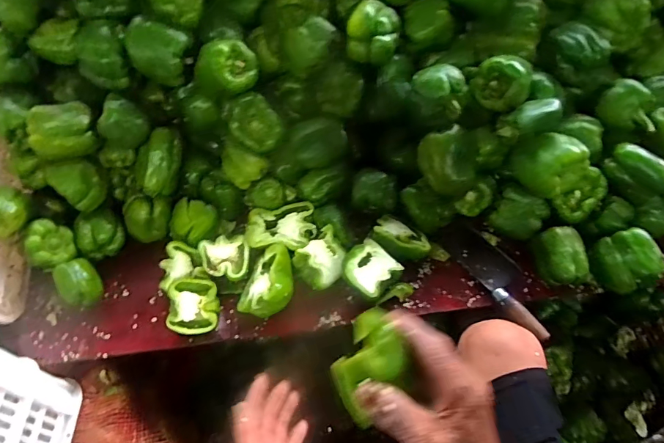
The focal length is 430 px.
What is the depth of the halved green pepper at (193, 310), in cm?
62.0
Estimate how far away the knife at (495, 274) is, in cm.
63.4
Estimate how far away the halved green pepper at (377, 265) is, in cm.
62.9
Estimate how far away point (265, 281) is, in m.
0.62
